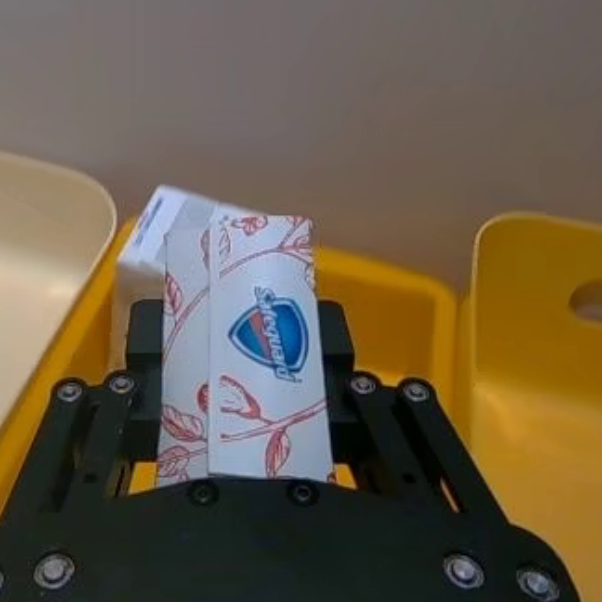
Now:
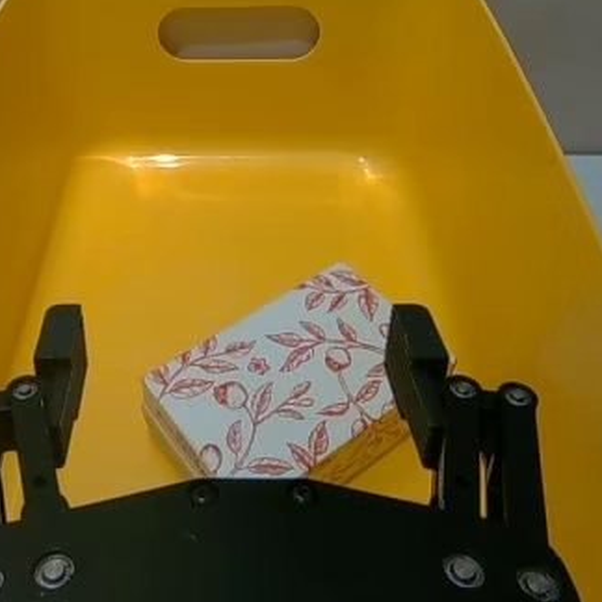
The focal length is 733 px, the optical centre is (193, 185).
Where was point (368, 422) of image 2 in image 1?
out of view
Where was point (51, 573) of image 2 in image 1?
on the gripper
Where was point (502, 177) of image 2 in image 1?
out of view
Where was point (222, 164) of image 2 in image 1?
[588, 421]
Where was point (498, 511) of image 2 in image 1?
on the gripper
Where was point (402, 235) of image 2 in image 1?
out of view
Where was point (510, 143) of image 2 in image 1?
out of view
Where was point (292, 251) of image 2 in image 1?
out of view
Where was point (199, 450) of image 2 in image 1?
out of view
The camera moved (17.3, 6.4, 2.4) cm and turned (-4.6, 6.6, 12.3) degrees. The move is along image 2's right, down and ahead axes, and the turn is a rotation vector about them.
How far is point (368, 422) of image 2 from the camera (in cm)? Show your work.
Same point in image 1: out of view, so can't triangulate
Depth: about 24.6 cm
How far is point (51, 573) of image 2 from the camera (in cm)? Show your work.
Same point in image 1: it moves with the camera, so can't triangulate
Depth: about 10.9 cm
